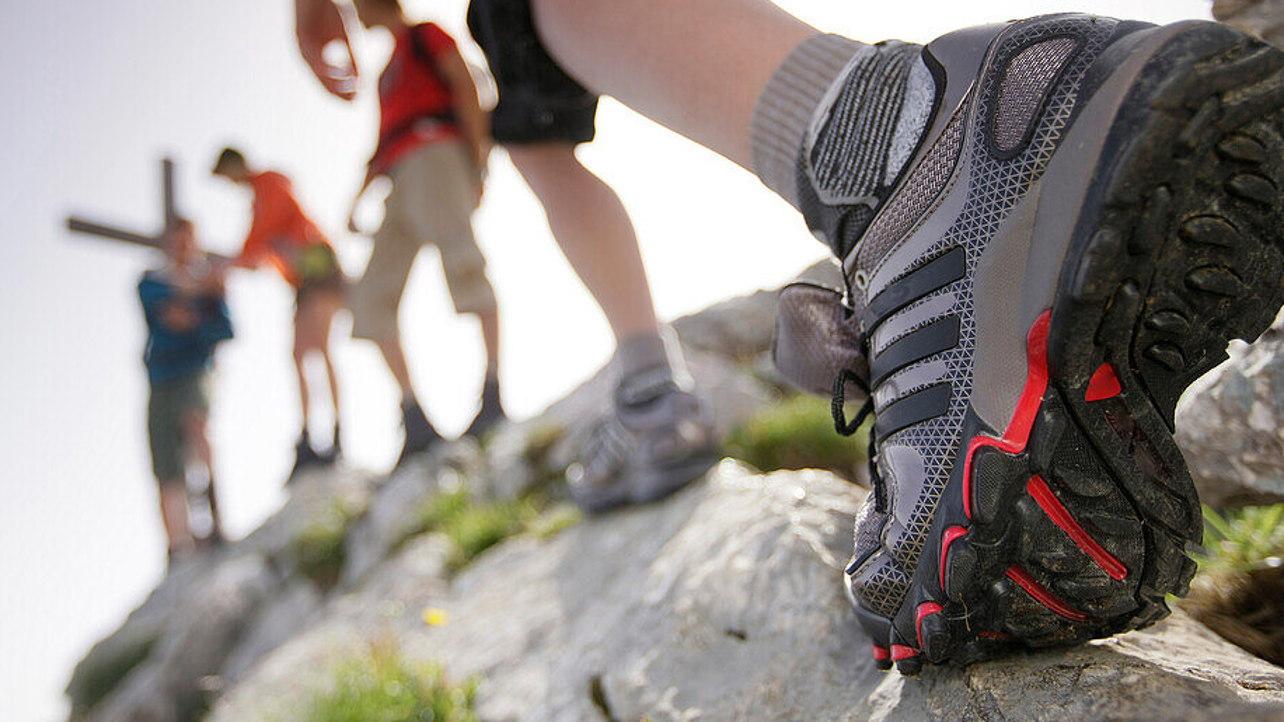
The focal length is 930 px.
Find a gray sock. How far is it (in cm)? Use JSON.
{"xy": [841, 131], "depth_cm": 40.6}
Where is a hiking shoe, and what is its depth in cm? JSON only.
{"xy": [1066, 320], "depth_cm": 33.7}
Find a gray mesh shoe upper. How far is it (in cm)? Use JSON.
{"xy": [955, 275], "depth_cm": 38.1}
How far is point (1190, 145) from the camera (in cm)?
32.9
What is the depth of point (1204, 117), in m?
0.327
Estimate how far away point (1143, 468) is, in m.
0.355
